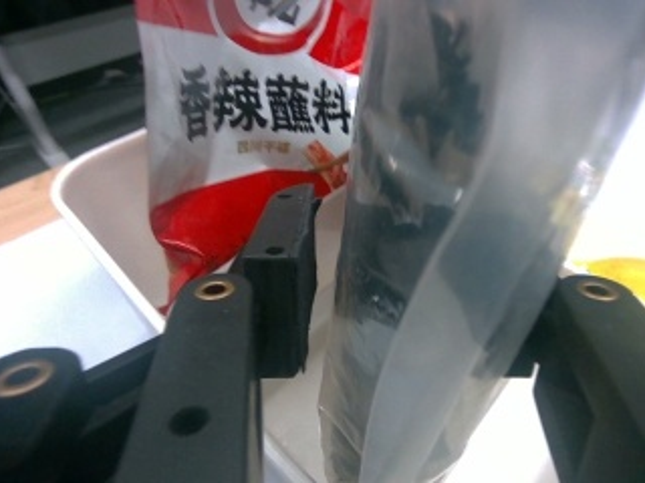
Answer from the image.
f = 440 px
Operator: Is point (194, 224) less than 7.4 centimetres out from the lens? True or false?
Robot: false
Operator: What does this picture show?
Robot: A black gripper is around a clear plastic package with dark contents, with a white container and a red and white seasoning packet behind it.
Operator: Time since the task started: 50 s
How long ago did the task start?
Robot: 50 seconds ago
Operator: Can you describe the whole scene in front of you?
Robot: Your black gripper fingers are in the foreground, on either side of a tall, clear plastic package with something dark inside. Behind it, a red and white packet with Chinese writing stands in a white container. The container rests on a light surface, and the background at the upper left is dark.
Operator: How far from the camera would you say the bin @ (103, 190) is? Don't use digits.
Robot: nineteen centimetres
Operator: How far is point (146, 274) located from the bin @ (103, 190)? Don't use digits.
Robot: four centimetres
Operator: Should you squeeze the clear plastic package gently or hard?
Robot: Gently
